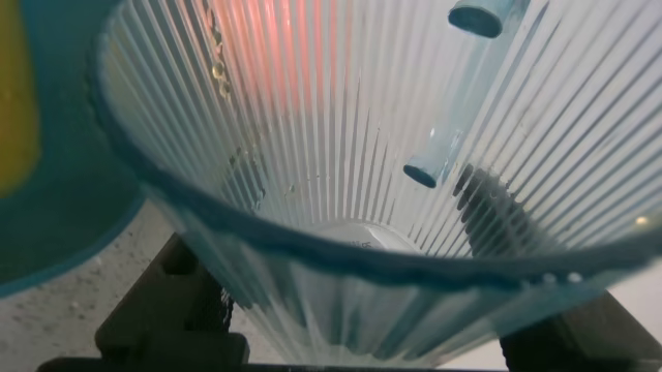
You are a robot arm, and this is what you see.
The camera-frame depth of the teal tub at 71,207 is 15.8cm.
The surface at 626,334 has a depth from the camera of 6.5cm.
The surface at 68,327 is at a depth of 19.3cm.
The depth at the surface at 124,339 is 6.2cm.
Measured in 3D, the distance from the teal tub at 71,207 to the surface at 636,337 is 20.5cm.
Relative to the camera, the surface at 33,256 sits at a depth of 13.1cm.
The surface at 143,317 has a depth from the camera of 6.6cm.
